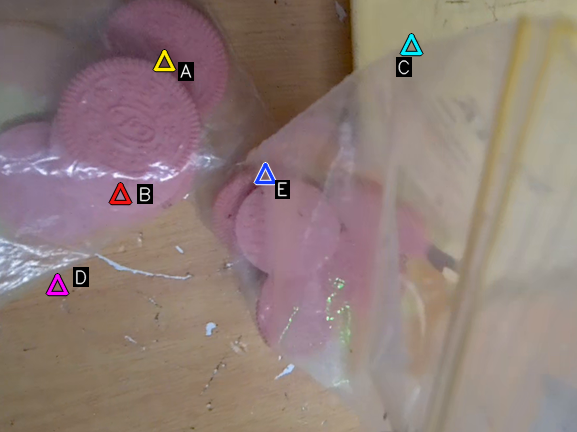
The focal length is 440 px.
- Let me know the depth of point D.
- 0.212 m
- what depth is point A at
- 0.182 m
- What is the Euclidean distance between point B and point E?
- 0.054 m
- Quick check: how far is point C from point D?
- 0.177 m
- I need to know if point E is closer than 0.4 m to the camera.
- yep
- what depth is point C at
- 0.183 m
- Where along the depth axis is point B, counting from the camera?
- 0.186 m
